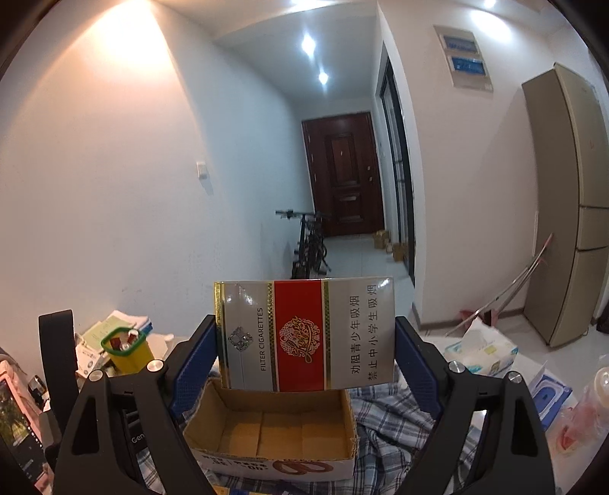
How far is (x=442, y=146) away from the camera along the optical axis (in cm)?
107.8

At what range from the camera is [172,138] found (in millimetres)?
964

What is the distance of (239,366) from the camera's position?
0.098 m

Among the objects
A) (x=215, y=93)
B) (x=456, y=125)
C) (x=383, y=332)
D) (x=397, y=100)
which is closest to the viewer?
(x=383, y=332)

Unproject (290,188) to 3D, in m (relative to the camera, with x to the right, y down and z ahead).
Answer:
(-0.157, -0.827, 2.870)

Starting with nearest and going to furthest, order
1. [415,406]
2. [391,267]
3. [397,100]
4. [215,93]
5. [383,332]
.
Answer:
[383,332] → [415,406] → [215,93] → [397,100] → [391,267]

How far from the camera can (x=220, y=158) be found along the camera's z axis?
1412 mm

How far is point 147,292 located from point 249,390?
98.1 cm

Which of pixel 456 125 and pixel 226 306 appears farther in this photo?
pixel 456 125

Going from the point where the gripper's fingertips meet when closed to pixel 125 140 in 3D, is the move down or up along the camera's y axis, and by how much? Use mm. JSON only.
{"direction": "up", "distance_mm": 519}

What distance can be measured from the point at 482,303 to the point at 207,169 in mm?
2054

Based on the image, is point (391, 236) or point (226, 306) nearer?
point (226, 306)

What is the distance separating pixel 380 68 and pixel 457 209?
1610 mm

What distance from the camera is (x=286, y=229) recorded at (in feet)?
8.621

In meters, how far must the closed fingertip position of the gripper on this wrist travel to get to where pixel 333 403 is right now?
0.269

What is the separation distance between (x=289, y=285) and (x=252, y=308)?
20mm

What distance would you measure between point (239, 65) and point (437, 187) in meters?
1.960

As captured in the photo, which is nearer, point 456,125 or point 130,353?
point 130,353

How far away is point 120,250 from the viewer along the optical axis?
712mm

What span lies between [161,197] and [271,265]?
51.78 inches

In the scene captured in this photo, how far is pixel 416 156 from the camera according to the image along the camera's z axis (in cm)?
121.1

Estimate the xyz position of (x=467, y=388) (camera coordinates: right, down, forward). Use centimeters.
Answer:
(5.5, 4.5, 5.4)

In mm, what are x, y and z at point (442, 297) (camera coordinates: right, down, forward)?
(936, 291, 1366)

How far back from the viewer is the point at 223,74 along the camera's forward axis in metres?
1.338

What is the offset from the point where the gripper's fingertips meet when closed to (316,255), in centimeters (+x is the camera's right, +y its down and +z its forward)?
(13.1, -2.7, 233.1)

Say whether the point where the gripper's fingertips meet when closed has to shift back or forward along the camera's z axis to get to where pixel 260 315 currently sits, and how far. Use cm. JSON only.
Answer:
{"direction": "back", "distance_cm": 2.7}

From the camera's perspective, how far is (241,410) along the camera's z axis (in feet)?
1.072
